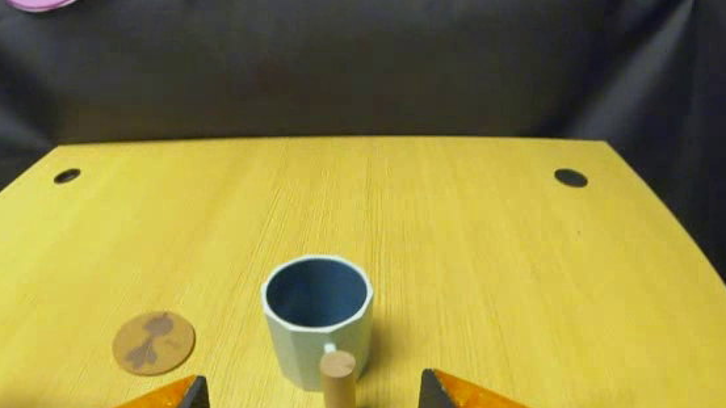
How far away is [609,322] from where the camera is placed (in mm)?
344

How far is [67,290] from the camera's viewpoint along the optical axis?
0.381 meters

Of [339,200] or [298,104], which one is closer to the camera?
[339,200]

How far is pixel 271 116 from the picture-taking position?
68.9 centimetres

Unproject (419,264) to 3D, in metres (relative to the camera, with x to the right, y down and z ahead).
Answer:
(0.060, 0.072, 0.436)

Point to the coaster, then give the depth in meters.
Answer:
(152, 343), 0.332 meters

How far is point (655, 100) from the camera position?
67.3 cm

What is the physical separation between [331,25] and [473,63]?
0.241 meters

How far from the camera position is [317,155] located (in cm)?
66.5

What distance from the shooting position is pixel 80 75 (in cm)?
60.2

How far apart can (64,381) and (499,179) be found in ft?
1.973

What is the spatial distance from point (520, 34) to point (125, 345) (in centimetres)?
73.5

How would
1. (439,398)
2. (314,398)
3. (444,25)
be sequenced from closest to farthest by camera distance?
(439,398), (314,398), (444,25)

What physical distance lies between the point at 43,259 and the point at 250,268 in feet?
0.938

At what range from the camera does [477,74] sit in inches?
25.88

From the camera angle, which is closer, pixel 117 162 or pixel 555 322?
pixel 555 322

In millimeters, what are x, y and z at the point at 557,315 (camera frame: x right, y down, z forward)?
(188, 119, 360)

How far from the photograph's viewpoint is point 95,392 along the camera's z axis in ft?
0.906
